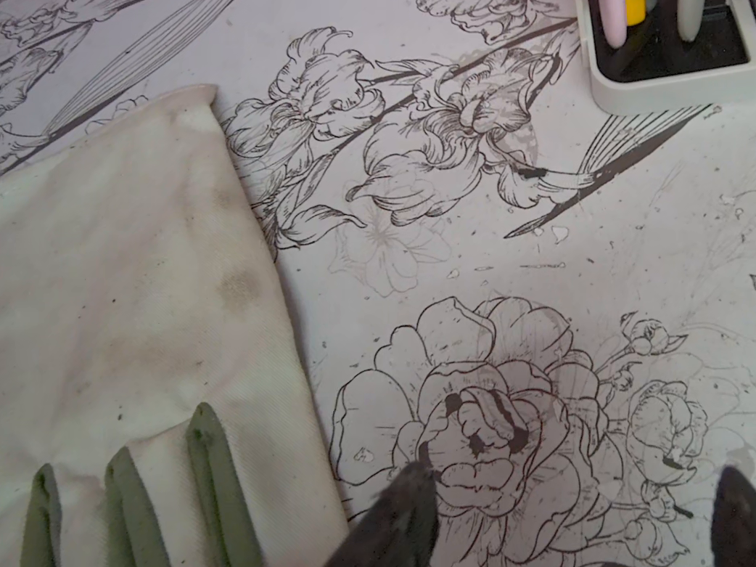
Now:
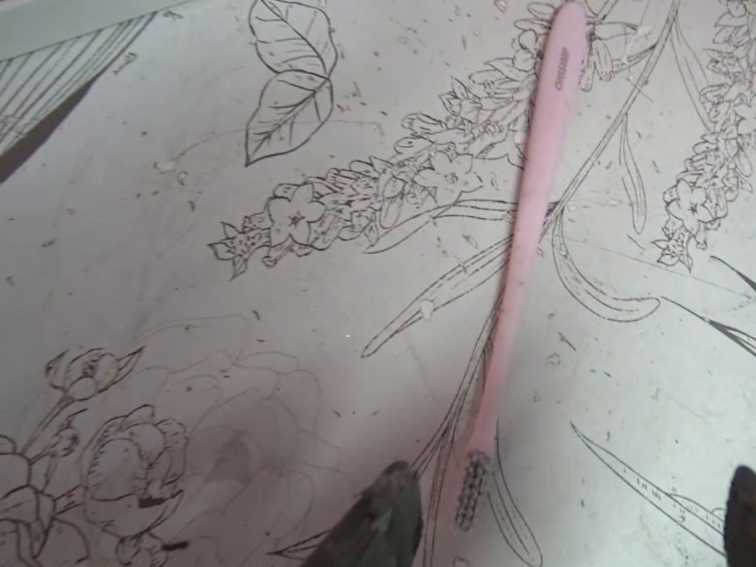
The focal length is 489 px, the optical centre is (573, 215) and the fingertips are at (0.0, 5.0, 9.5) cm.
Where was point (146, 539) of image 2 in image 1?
[663, 491]
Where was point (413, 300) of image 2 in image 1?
out of view
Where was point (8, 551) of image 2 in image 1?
[574, 440]
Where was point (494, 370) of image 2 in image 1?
out of view
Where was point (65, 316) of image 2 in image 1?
[640, 286]
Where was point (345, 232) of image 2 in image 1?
out of view
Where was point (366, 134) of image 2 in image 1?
out of view
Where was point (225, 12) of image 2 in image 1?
out of view
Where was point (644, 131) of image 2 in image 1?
out of view
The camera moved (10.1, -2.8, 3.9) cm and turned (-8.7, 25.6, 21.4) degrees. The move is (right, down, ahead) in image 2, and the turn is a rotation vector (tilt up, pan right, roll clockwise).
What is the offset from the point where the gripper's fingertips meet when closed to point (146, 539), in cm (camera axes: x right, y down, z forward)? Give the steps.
Same point in image 1: (663, 491)
Lens distortion: small
With the camera's turn undone = (663, 491) rotated by (8.7, -25.6, -21.4) degrees = (522, 389)
Shift in x = 522 - 146 = 376 px
Pixels from centre = 522 - 573 = -51 px
Depth = (focal length * move right - pixels from centre * move ahead) / shift = (489 * 10.1 - (-51) * 3.9) / 376 = (4938.9 - (-198.9)) / 376 = 5137.8 / 376 = 13.7 cm
Right of the camera: about -12.0 cm
Down from the camera: about 8.5 cm
From the fingertips = (right, down, depth) - fingertips = (-12.0, 8.5, 13.7) - (0.0, 5.0, 9.5) = (-12.0, 3.5, 4.2) cm
Is that point where the fingertips would close? no
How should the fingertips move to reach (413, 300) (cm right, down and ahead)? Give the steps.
Same point in image 1: out of view, so can't triangulate
Depth: about 16.8 cm
Right of the camera: about -5.5 cm
Down from the camera: about 2.7 cm
From the fingertips = (right, down, depth) - fingertips = (-5.5, 2.7, 16.8) - (0.0, 5.0, 9.5) = (-5.5, -2.3, 7.3) cm
Is that point where the fingertips would close? no
